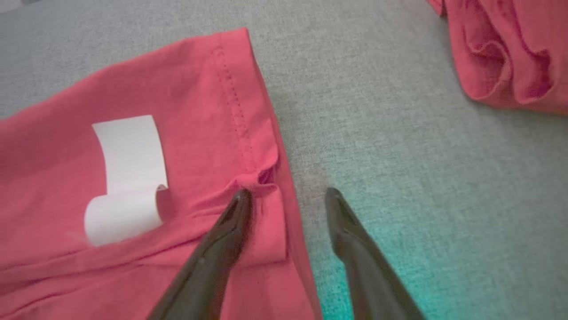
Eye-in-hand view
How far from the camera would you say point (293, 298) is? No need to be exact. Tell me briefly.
That's 0.09 m.
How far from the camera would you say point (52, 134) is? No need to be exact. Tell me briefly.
That's 0.09 m.
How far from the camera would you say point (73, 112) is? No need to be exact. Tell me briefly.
That's 0.09 m.
